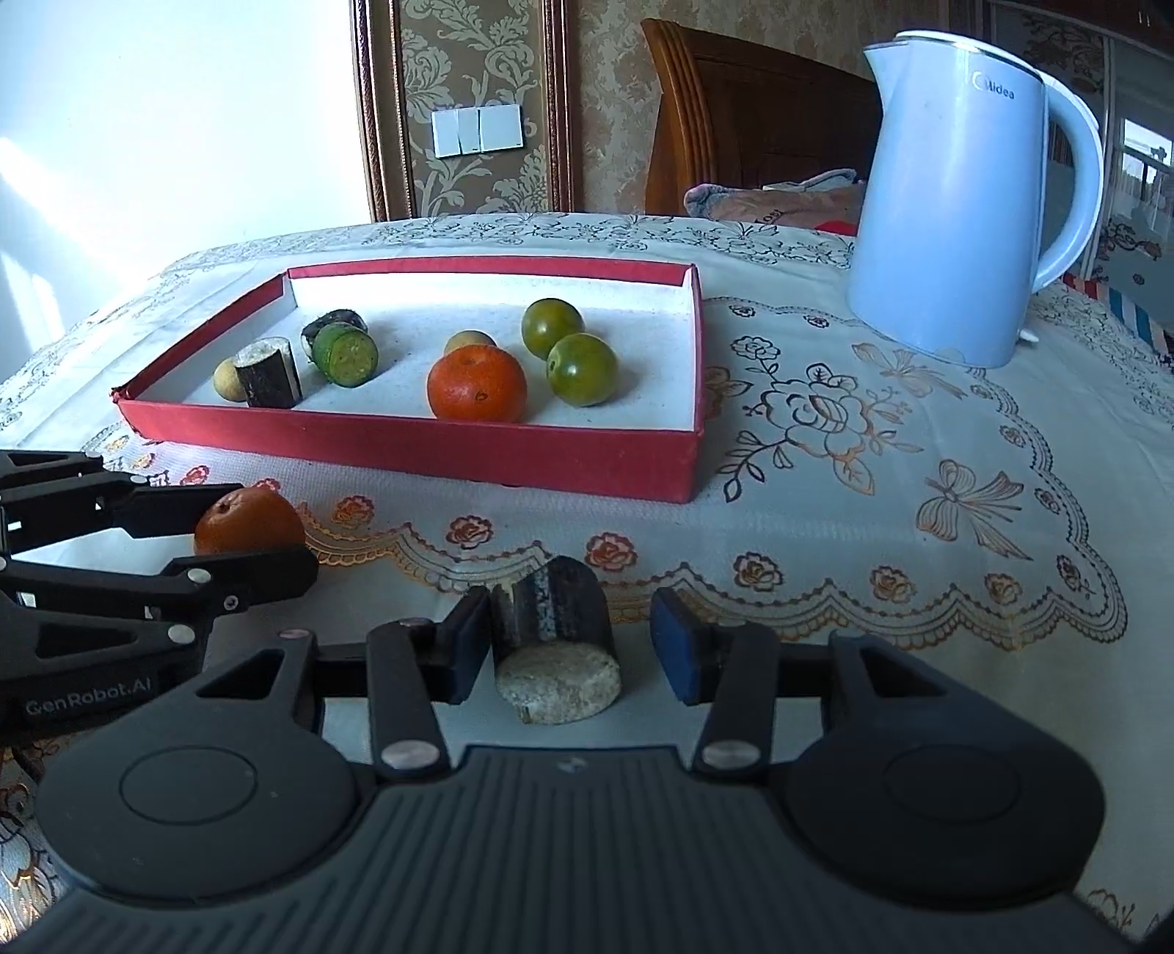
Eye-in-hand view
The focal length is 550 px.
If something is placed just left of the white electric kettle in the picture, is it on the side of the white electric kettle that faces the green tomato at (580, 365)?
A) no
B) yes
B
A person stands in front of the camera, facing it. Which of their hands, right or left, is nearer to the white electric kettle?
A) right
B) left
B
